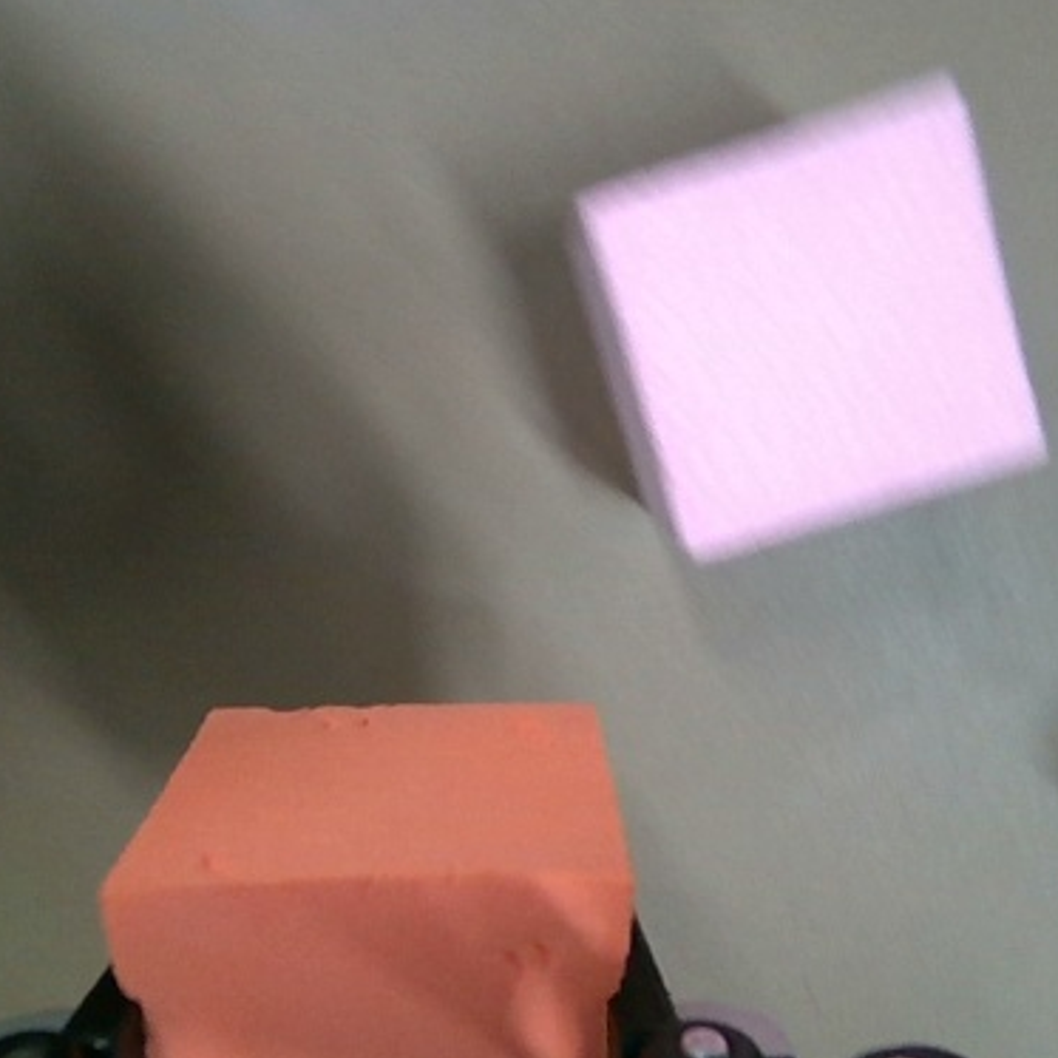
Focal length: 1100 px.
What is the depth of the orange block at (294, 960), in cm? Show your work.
Real size ≈ 5.9 cm
Edge pixels: (114, 960), (622, 960)
Size in pixels = 622 − 114 = 508 px
Depth = focal length × real size ÷ size in pixels = 1100 × 5.9 ÷ 508 = 12.8 cm
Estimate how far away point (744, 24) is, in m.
0.220
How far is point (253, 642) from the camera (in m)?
0.245
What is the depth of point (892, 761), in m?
0.244
